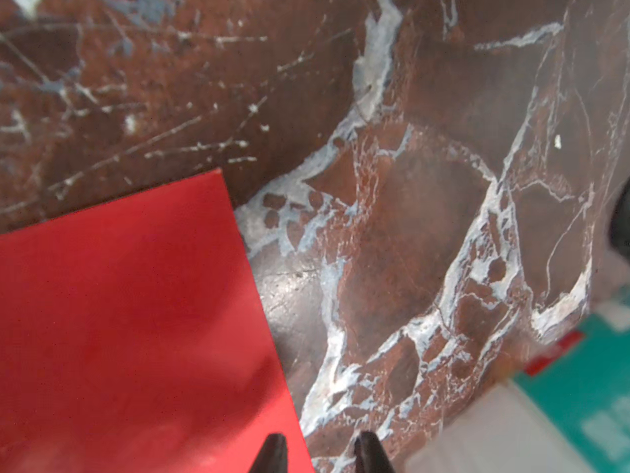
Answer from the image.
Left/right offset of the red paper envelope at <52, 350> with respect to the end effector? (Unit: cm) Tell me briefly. Roughly 6.2 cm to the left.
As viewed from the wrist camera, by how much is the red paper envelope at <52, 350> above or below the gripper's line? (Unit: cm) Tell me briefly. The red paper envelope at <52, 350> is 3.6 cm up.
